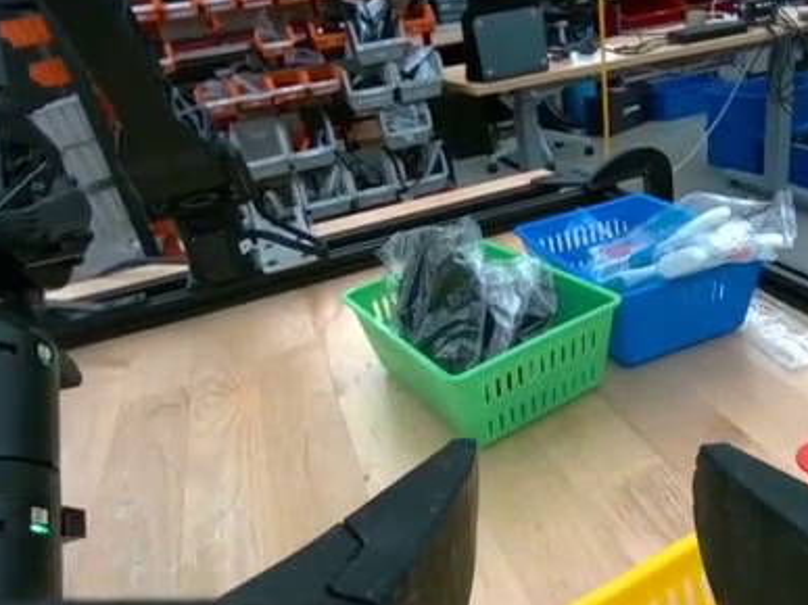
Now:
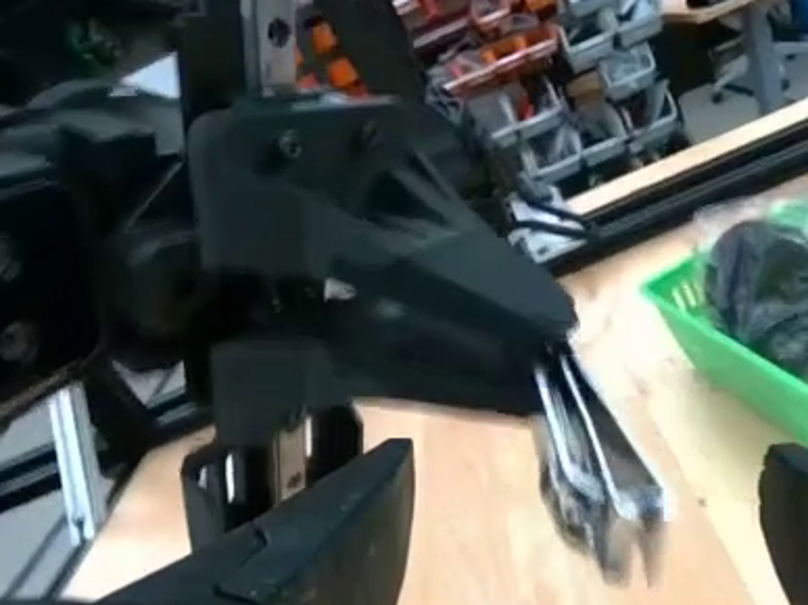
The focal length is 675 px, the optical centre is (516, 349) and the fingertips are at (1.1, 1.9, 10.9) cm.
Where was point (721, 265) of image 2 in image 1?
[405, 278]
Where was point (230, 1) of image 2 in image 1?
out of view
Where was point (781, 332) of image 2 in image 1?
[443, 336]
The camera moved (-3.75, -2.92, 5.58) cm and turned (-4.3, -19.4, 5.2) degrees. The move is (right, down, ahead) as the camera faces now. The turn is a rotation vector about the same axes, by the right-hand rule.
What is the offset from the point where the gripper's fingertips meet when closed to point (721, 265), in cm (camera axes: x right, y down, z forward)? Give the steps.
In image 1: (405, 278)
Lens distortion: small
Without the rotation = (405, 278) rotated by (4.3, 19.4, -5.2) degrees = (627, 226)
Parallax in x = 627 - 721 = -94 px
Pixels from centre = 627 - 516 = 111 px
Depth = (focal length * move right - pixels from centre * move ahead) / parallax = (675 * (-3.75) - 111 * 5.58) / (-94) = (-2531.25 - 619.38) / (-94) = -3150.63 / (-94) = 33.5 cm
Right of the camera = (x - centre x) * depth / focal length = (721 - 516) * 33.5 / 675 = 10.2 cm
Down from the camera = (y - centre y) * depth / focal length = (265 - 349) * 33.5 / 675 = -4.2 cm
Offset = (right, down, depth) - fingertips = (10.2, -4.2, 33.5) - (1.1, 1.9, 10.9) = (9.1, -6.1, 22.6) cm
Between the fingers? no
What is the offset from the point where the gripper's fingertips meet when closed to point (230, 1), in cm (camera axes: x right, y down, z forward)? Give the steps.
In image 1: out of view, so can't triangulate
Estimated depth ~ 13.4 cm
Right of the camera = (x - centre x) * depth / focal length = (230 - 516) * 13.4 / 675 = -5.7 cm
Down from the camera = (y - centre y) * depth / focal length = (1 - 349) * 13.4 / 675 = -6.9 cm
Offset = (right, down, depth) - fingertips = (-5.7, -6.9, 13.4) - (1.1, 1.9, 10.9) = (-6.8, -8.8, 2.5) cm
Between the fingers? no
